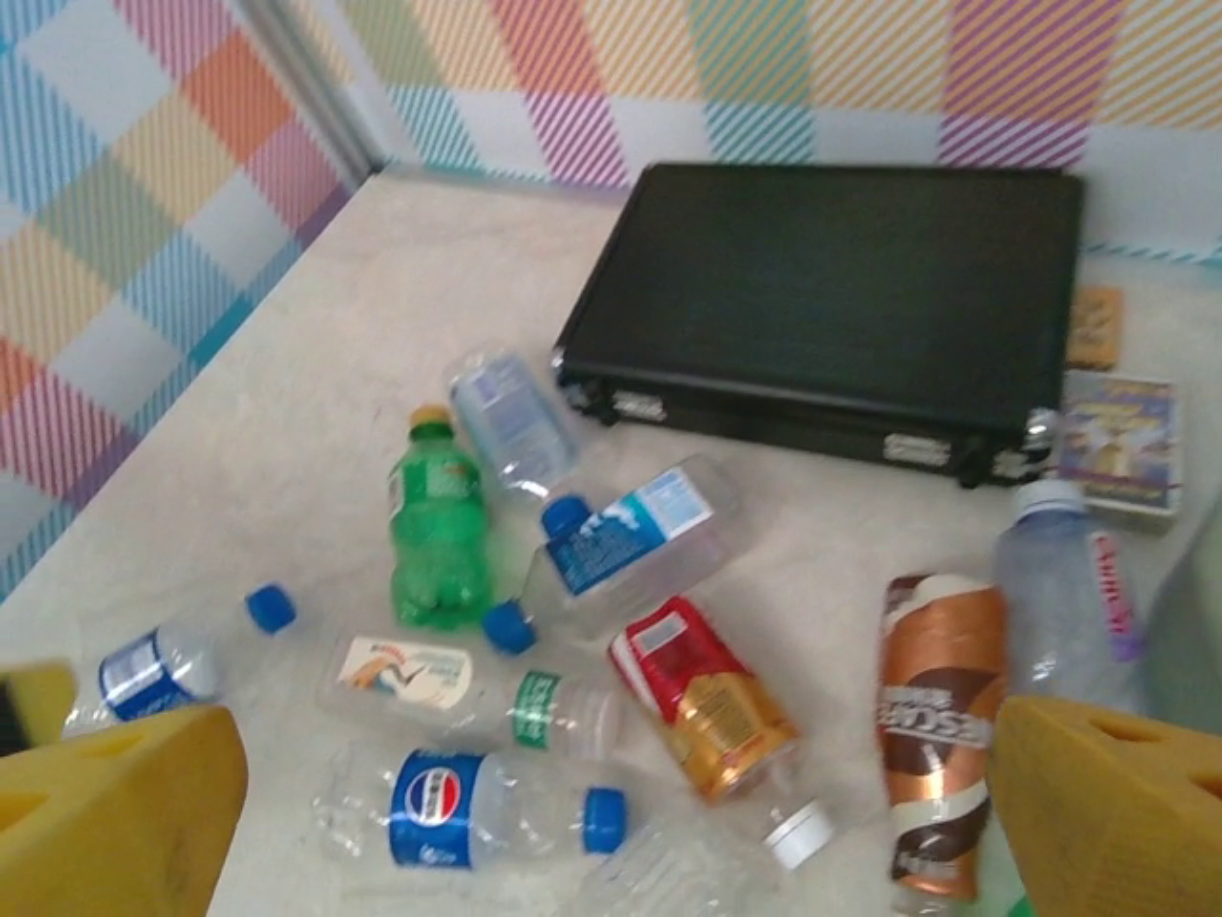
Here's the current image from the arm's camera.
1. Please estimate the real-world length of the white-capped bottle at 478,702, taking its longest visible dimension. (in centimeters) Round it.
Roughly 16 cm
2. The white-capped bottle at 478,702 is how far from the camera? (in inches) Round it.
Roughly 15 in
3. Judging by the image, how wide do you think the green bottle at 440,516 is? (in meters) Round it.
Roughly 0.06 m
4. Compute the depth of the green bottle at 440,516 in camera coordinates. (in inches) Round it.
Roughly 18 in
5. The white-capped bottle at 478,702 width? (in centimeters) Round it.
Roughly 5 cm
